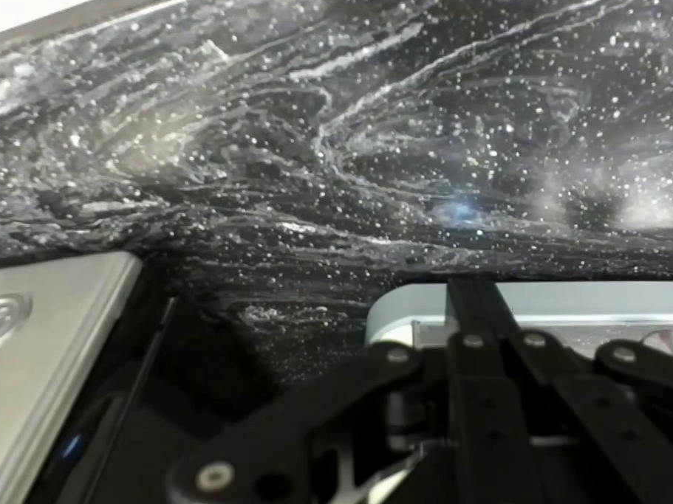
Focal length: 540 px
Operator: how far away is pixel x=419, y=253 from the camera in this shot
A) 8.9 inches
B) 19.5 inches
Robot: A)
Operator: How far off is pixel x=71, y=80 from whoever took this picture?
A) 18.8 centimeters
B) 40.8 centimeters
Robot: A)
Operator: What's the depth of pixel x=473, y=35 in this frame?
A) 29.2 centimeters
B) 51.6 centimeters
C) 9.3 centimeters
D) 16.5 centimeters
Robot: D)
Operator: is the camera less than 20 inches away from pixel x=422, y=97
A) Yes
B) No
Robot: A)
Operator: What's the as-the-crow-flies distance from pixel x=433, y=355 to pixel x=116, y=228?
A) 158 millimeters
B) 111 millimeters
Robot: A)
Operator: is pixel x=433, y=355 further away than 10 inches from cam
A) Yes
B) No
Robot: B)
